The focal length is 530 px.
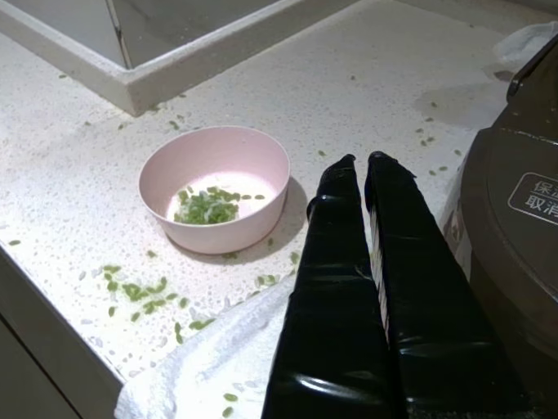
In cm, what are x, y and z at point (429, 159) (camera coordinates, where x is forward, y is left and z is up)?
(46.8, -13.7, 4.5)

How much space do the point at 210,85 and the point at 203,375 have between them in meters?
0.352

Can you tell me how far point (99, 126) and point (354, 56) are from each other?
0.963ft

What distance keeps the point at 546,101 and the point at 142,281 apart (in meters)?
0.298

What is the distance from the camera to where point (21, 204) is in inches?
18.66

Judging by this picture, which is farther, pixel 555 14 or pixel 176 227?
pixel 555 14

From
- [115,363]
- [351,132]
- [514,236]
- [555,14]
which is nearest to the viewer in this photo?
[514,236]

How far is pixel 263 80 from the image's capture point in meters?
0.589

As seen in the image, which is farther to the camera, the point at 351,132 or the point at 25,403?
the point at 25,403

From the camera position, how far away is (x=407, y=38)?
0.637 m

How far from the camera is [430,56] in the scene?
0.603 m

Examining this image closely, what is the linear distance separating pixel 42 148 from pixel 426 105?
38.3cm

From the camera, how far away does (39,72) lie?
63.4cm

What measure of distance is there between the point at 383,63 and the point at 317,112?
0.123 m

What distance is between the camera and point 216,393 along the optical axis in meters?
0.325

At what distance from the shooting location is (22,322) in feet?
2.022

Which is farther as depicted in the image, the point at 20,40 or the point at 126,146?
the point at 20,40

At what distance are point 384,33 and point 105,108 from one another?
343 millimetres

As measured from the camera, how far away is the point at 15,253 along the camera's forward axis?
0.434 m

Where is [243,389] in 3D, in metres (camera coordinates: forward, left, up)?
(0.325, 0.021, -0.110)

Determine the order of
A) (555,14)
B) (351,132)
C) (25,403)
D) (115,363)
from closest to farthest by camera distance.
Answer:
(115,363)
(351,132)
(555,14)
(25,403)

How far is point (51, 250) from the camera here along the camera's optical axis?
0.432m

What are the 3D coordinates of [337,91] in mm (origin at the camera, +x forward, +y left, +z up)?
(565, -63, 128)
